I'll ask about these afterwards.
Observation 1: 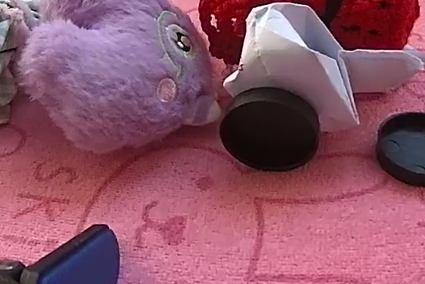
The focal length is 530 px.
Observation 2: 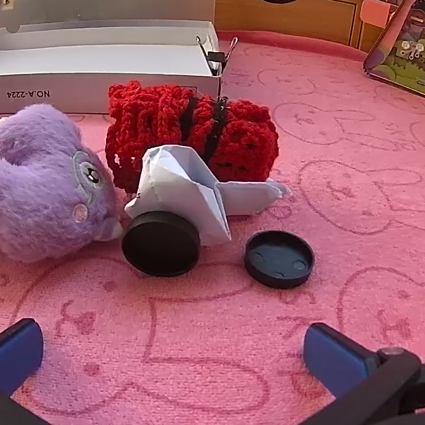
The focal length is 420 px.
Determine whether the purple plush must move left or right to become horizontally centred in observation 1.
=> right
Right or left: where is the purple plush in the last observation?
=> left
